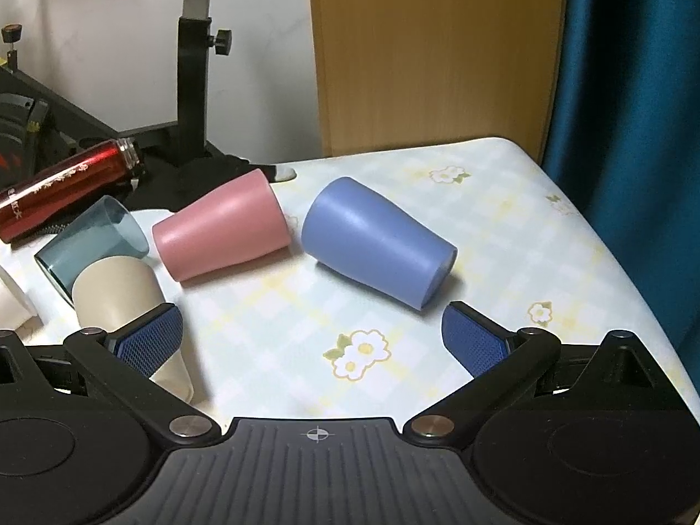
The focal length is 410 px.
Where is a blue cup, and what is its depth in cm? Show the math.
Pixel: (354, 230)
Edges: (356, 281), (398, 207)
Size in the image = sqrt((398 - 356)^2 + (281 - 207)^2) = 85 px
Real size: about 6.1 cm
Depth = focal length * real size / size in the image = 410 * 6.1 / 85 = 29.4 cm
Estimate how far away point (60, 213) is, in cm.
39.3
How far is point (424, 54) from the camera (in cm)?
43.4
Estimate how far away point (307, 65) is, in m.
1.02
